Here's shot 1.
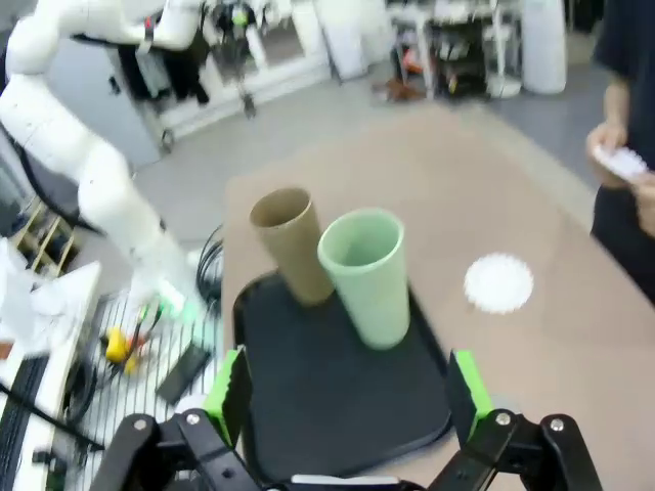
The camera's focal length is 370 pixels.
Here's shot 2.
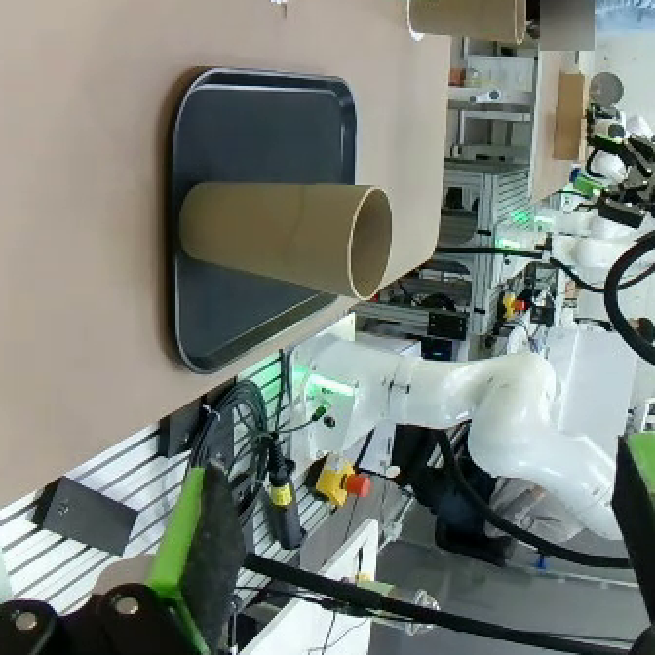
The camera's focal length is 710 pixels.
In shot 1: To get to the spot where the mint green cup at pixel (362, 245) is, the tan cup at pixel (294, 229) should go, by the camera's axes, 8.0 centimeters to the right, 2.0 centimeters down and 1.0 centimeters back.
